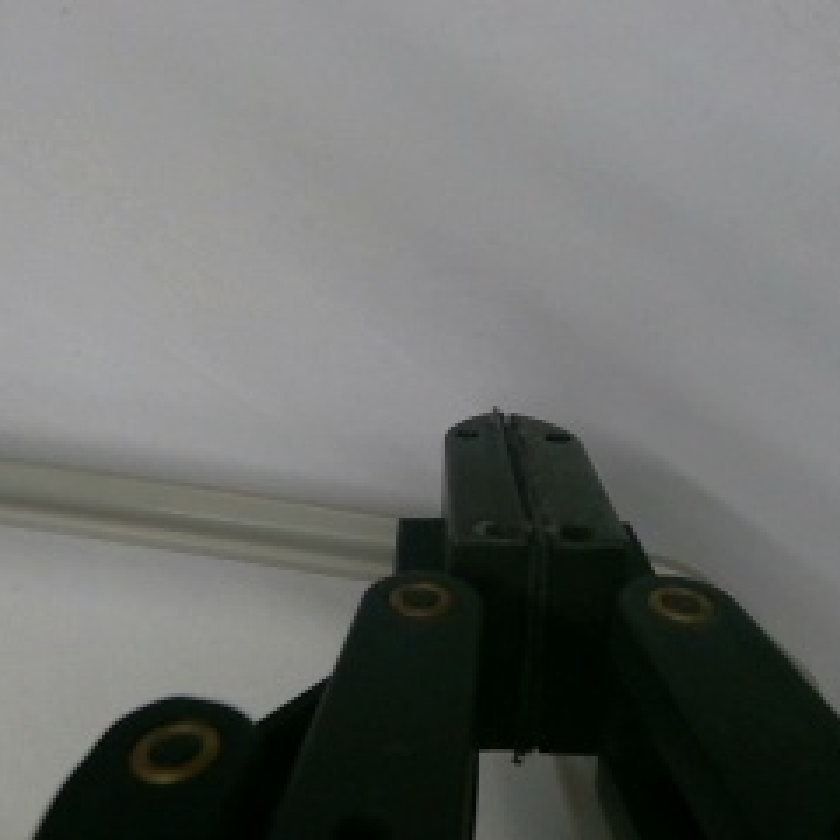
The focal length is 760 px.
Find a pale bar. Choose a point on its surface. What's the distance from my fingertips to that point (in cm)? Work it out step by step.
Where the fingertips would meet: at (489, 463), depth ≈ 11.2 cm
Pale bar: at (36, 491), depth ≈ 13.3 cm
Forward = object depth − fingertip depth = 13.3 − 11.2 = 2.1 cm
Right of the fingertips ≈ -7.8 cm
Down from the fingertips ≈ 0.6 cm
Distance = √(forward² + right² + down²) = √(2.1² + (-7.8)² + 0.6²) = 8.1 cm
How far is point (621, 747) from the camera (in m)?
0.074
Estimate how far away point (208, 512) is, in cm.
13.1
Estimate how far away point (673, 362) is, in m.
0.136
